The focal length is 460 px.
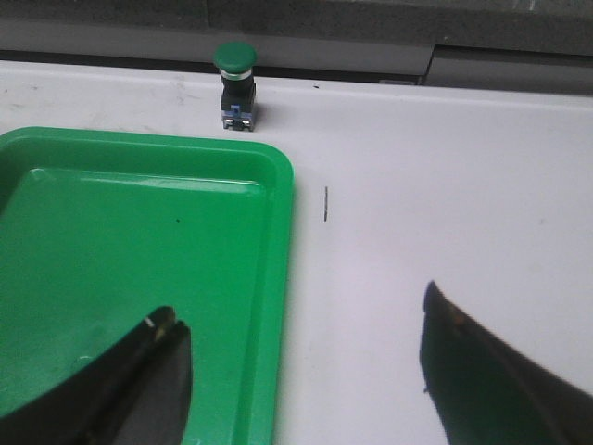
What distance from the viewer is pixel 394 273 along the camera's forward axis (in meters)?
0.361

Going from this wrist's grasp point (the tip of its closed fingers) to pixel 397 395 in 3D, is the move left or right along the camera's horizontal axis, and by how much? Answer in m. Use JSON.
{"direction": "right", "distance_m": 0.066}

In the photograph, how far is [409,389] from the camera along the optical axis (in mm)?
309

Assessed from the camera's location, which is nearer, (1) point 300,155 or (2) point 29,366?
(2) point 29,366

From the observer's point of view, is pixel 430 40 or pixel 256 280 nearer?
pixel 256 280

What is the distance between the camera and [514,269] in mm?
367

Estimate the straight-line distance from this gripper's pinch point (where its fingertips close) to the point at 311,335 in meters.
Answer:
0.219

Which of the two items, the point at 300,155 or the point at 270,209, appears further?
the point at 300,155

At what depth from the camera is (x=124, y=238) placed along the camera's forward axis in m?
0.368

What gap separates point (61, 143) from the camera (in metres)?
0.392

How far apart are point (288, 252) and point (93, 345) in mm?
155

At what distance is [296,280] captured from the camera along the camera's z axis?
35.4 centimetres

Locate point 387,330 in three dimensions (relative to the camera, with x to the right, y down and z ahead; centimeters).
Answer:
(6.8, 8.6, 33.3)

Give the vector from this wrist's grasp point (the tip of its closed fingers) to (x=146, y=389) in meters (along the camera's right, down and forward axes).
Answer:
(-0.031, 0.002, -0.028)

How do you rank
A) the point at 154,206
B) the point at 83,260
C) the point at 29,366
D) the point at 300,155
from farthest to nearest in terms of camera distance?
the point at 300,155
the point at 154,206
the point at 83,260
the point at 29,366

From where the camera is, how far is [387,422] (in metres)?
0.296

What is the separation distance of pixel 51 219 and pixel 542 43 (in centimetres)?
46.9

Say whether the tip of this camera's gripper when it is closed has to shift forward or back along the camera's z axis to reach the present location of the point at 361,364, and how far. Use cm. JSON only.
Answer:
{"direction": "forward", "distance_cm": 20.1}

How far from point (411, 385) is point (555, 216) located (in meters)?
0.206

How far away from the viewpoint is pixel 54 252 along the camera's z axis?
358mm

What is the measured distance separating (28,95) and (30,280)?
22.2 centimetres

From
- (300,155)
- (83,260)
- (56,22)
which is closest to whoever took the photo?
(83,260)

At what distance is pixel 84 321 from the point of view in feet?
1.073

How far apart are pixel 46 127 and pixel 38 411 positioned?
1.264 feet

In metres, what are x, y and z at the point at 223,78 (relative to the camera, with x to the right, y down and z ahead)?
(-0.062, -0.118, 0.404)

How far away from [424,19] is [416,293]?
9.94 inches

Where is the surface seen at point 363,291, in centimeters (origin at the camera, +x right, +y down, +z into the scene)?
(5.4, 6.1, 35.0)
